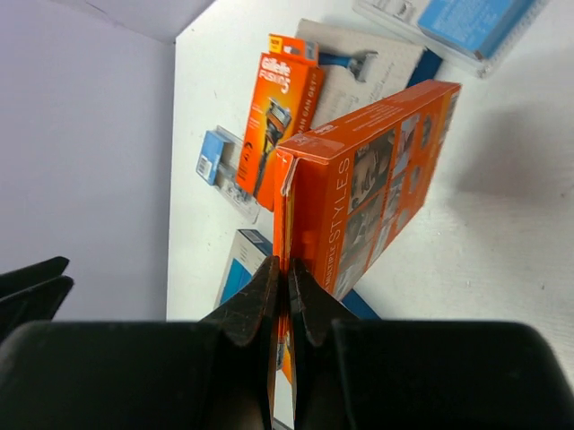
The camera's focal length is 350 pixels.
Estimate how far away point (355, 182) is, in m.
0.14
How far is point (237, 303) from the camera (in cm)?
9.2
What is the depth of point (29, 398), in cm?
3.0
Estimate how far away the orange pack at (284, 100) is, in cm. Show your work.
Physical size ~ 19.7 cm
Opposite edges: (263, 205), (297, 40)
Size in pixels = sqrt((297 - 263)**2 + (205 - 40)**2) = 168 px
Depth = focal length * physical size / size in pixels = 350 * 19.7 / 168 = 41.0 cm
